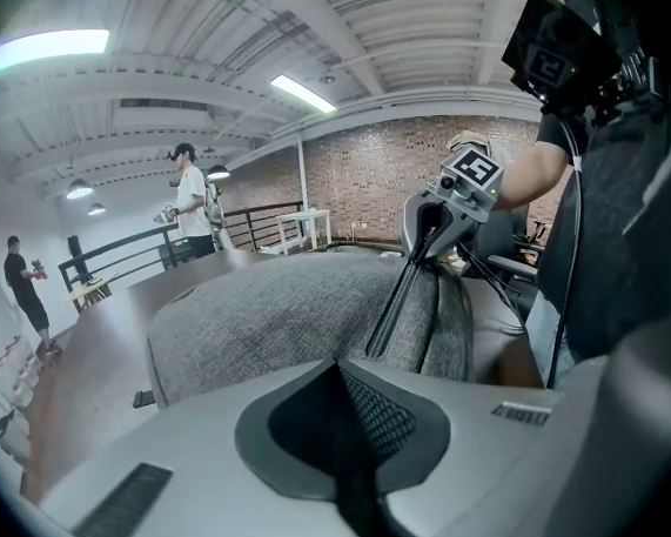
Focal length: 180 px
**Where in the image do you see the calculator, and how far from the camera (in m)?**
I can't see the calculator here.

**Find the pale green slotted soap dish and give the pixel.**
I don't see the pale green slotted soap dish anywhere in the frame.

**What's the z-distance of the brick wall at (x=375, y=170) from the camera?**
around 3.16 m

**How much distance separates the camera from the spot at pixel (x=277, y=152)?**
around 3.85 m

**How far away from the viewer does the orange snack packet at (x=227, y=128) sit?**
No orange snack packet in view, so I can't say.

